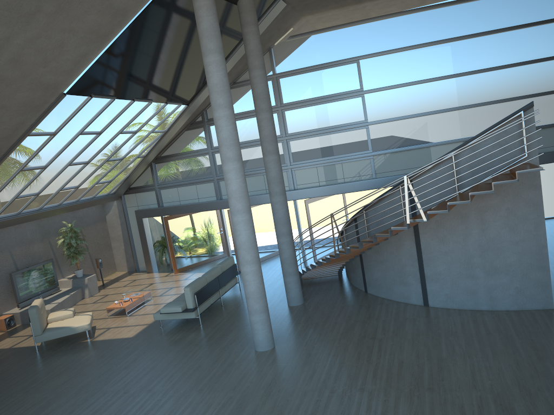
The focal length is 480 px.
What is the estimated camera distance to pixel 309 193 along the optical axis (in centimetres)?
1424

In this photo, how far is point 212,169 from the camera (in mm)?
15377

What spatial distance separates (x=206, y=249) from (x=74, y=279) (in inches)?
174

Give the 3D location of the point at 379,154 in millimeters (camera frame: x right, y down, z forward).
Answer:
(2952, -1535, 13816)

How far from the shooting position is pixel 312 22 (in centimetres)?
1437

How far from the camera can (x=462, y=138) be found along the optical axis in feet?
44.3

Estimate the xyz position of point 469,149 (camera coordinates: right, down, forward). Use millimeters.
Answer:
(3406, -1020, 8497)

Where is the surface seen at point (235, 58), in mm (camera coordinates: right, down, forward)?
(-1100, -3975, 12748)

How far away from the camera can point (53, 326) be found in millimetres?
10990

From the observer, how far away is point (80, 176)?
43.6ft

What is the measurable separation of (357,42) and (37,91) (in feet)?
28.5

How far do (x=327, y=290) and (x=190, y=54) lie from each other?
21.0 feet

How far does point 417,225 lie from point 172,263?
9383 millimetres

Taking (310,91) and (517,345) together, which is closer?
(517,345)

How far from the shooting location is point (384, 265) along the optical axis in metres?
10.2

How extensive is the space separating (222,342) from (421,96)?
28.5ft

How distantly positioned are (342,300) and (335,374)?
342cm

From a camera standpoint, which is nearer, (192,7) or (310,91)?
(192,7)

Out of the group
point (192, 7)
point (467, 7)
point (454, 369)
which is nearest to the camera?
point (454, 369)

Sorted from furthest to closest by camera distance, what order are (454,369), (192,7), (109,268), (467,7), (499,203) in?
1. (109,268)
2. (467,7)
3. (192,7)
4. (499,203)
5. (454,369)

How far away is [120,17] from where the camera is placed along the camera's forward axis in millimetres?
8120

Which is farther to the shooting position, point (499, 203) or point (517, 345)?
point (499, 203)

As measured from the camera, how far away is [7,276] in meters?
13.6
